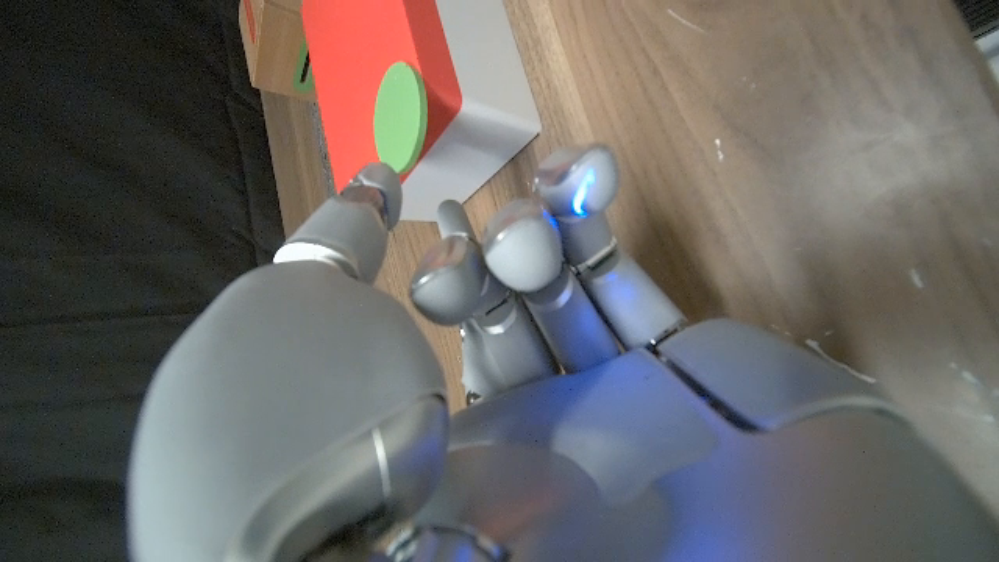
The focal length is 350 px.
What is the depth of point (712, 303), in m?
0.15
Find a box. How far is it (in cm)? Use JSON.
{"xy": [431, 47], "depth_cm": 16.2}
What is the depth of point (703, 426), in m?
0.06
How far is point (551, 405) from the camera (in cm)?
7.3
